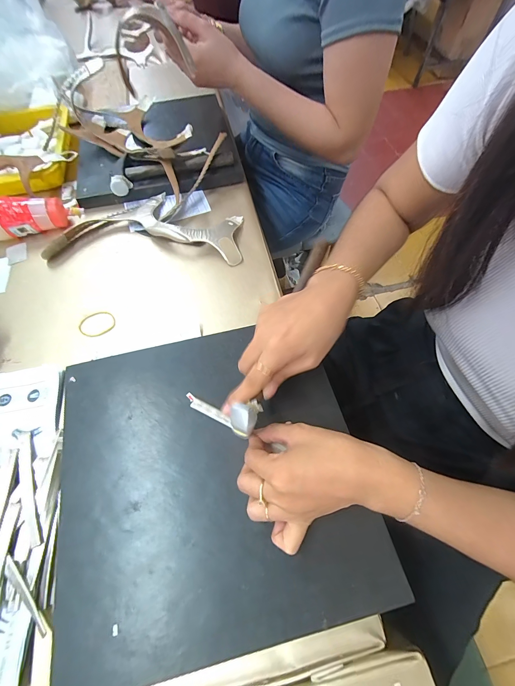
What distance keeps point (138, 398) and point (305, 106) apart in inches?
20.69

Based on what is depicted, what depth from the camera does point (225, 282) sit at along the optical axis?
437mm

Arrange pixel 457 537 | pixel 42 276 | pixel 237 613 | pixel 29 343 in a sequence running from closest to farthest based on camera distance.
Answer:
pixel 457 537
pixel 237 613
pixel 29 343
pixel 42 276

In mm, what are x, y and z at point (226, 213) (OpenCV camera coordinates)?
(-54, -231, 505)

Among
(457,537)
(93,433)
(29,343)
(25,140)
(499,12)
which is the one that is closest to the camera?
(457,537)

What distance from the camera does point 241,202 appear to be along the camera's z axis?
1.692ft

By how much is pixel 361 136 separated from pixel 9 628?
2.528 ft

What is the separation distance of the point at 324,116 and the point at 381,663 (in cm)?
69.1

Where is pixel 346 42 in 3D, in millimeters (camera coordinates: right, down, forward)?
(123, -417, 395)

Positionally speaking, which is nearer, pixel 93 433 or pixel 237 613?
pixel 237 613

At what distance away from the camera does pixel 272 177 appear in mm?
641

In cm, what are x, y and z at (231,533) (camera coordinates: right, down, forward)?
(-2.4, 17.9, 26.6)

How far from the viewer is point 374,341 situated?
44.6 cm

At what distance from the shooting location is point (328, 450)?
0.235 meters

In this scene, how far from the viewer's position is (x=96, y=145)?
1.801 ft

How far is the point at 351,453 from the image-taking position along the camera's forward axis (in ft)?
0.768

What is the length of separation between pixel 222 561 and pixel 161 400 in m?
0.168

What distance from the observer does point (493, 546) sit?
21.7 centimetres

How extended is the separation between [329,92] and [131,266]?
1.383 feet

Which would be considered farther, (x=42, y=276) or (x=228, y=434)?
(x=42, y=276)

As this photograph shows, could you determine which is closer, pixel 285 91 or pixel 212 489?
pixel 212 489

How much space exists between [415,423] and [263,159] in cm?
60.9

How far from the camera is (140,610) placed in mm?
245
